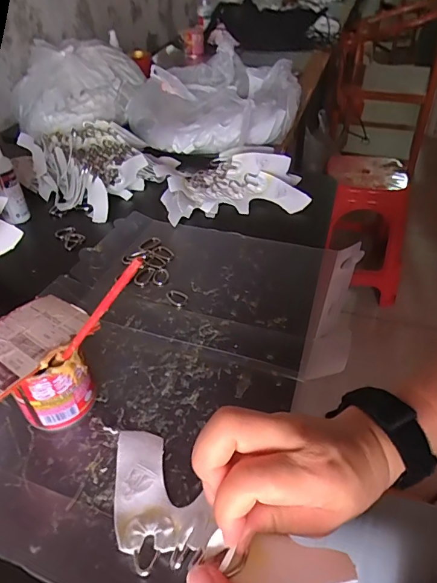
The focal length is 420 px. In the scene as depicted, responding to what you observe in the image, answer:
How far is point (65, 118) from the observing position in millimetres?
801

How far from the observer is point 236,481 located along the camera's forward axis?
20.1 cm

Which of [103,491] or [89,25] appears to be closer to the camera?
[103,491]

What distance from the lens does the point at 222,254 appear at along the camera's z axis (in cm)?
55.2

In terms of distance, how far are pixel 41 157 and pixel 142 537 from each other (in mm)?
580

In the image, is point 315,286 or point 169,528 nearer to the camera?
point 169,528

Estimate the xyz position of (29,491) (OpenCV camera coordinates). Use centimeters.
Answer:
(-14.5, 15.4, 32.5)

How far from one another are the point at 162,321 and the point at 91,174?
1.003ft

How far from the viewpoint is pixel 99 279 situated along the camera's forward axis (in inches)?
20.63

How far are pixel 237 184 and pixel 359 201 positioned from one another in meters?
0.832

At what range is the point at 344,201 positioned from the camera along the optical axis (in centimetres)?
137.6

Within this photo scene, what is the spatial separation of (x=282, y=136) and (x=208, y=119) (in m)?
0.144

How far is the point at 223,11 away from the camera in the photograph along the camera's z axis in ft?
4.835

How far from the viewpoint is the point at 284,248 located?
0.557 meters

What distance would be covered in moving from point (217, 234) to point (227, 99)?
0.358m

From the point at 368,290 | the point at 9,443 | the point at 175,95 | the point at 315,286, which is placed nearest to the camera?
the point at 9,443

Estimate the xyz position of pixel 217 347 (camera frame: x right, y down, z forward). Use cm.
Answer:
(-0.1, 5.7, 42.8)

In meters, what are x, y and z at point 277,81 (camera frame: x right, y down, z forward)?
(0.121, -0.430, 0.864)

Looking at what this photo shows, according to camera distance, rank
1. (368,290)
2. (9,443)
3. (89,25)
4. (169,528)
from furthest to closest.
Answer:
(368,290)
(89,25)
(9,443)
(169,528)

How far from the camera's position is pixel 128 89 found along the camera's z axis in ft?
2.821

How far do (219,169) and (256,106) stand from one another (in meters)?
0.165

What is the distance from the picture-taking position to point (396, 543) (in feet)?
1.318

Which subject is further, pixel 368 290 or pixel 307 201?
pixel 368 290
